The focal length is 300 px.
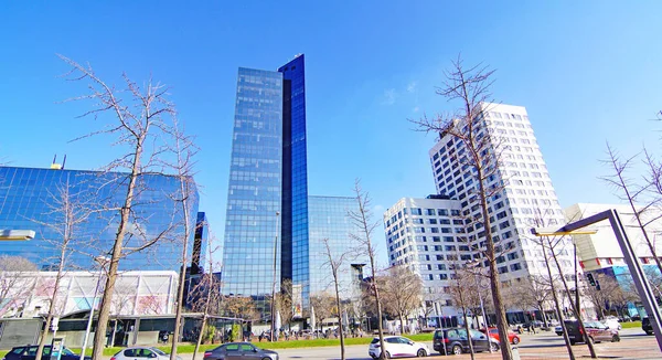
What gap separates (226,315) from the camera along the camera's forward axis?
58.8 m

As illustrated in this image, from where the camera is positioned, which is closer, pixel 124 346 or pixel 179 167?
pixel 179 167

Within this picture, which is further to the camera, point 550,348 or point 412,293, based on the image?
point 412,293

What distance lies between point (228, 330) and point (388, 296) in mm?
28427

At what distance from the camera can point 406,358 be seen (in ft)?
72.8

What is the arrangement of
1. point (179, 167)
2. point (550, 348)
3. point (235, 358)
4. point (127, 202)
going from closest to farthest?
point (127, 202) < point (179, 167) < point (235, 358) < point (550, 348)

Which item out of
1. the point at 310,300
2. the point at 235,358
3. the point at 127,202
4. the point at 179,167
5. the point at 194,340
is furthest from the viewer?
the point at 310,300

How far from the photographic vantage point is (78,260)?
239 feet

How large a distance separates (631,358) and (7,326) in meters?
47.7

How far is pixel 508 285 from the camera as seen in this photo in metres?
73.2

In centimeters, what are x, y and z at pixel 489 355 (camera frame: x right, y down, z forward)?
(1126, 1243, 2145)

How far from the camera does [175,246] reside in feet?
36.6

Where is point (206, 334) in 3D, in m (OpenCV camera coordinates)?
(-16.89, 20.95, 41.06)

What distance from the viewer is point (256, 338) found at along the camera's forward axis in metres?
57.0

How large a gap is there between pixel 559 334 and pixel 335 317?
182 ft

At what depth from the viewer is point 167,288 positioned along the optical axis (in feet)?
177

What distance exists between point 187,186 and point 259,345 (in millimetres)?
28664

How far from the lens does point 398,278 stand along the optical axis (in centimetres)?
5725

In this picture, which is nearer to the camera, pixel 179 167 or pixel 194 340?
pixel 179 167

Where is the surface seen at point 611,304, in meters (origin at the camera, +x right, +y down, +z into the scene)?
(59.44, 26.28, 63.88)

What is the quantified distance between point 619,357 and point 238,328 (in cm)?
3956

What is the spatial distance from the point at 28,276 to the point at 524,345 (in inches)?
2230

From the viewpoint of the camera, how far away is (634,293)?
60.5 metres
